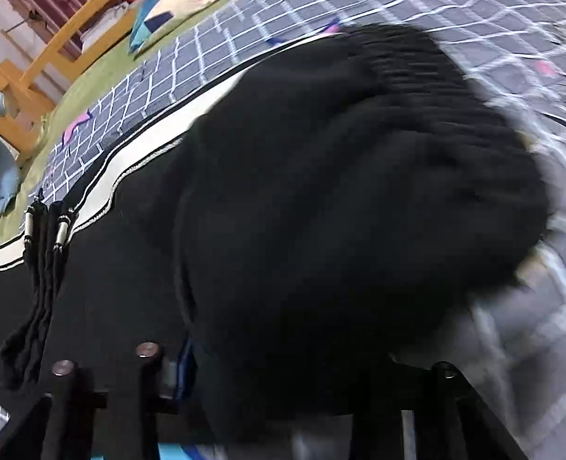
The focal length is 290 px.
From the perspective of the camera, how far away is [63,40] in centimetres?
66.7

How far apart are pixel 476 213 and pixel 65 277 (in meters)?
0.296

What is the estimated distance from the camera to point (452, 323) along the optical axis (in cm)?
9.8

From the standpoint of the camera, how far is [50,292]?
201mm

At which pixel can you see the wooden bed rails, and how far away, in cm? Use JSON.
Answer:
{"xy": [72, 29], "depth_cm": 64.8}

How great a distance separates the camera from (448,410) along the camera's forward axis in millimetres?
54

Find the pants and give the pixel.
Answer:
(344, 183)

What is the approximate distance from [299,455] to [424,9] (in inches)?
14.03

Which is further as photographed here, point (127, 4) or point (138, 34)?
point (127, 4)

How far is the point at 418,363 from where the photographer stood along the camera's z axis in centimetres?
9.7

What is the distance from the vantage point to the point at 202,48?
318 millimetres

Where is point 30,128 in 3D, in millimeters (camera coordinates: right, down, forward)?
(-1040, -424, 800)

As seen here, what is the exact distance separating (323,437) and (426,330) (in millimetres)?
59

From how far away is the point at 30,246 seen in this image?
0.691ft

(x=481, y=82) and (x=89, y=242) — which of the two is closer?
(x=481, y=82)

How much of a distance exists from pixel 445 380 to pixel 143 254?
17.9 centimetres

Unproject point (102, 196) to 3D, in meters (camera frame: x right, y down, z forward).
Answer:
(-0.166, -0.030, 0.227)

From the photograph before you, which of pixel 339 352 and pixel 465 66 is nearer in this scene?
pixel 339 352

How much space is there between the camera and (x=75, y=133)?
0.472 metres
